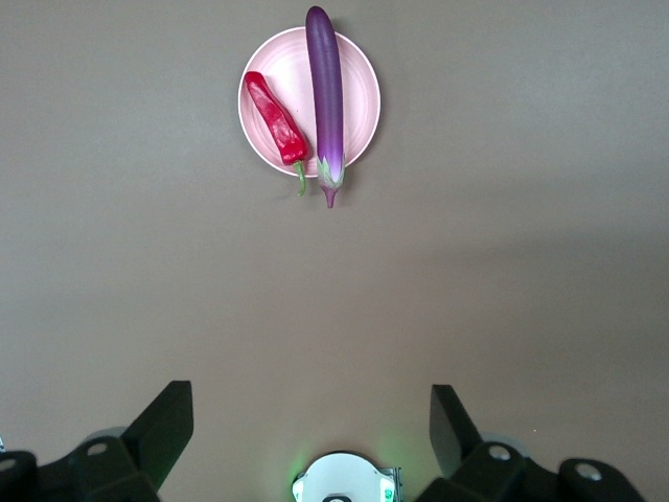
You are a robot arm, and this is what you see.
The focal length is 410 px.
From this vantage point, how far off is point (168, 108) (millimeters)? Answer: 596 millimeters
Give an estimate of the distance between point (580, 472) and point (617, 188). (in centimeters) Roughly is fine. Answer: 62 centimeters
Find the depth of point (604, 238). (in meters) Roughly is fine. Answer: 0.61 meters
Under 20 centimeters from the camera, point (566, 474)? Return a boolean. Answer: true
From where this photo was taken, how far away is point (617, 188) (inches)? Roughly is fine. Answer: 23 inches
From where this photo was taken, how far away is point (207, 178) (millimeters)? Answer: 620 millimeters
